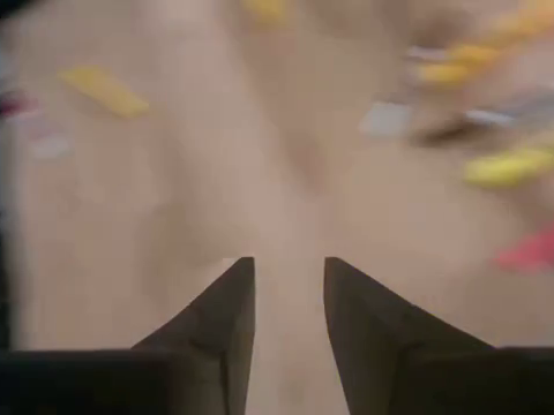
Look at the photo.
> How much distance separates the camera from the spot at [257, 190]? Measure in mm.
334 mm
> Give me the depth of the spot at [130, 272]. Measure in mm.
343 mm
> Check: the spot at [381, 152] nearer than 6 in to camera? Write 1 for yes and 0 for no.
0
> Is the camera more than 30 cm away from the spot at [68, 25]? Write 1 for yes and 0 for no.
1
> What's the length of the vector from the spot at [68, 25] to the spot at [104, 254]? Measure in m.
0.325 m
